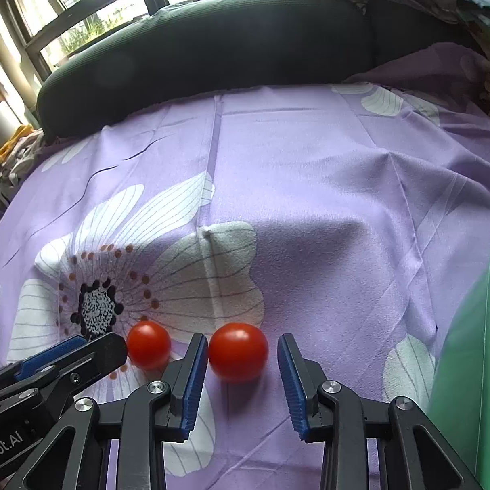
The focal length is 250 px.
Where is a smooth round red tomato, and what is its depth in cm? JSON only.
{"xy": [237, 352], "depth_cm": 11.4}
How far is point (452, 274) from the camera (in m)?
0.127
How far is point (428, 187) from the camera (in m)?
0.151
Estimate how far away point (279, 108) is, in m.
0.256
